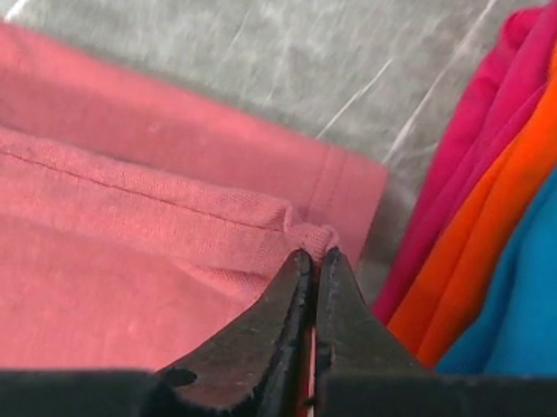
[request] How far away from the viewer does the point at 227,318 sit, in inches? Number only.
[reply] 7.9
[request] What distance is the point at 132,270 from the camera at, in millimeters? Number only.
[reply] 196
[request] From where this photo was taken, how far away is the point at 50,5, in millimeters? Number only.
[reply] 182
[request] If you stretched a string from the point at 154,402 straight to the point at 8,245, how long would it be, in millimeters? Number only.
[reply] 171
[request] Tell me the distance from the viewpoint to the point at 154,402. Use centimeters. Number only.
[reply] 3.6
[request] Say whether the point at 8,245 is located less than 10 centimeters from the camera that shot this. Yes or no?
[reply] No.
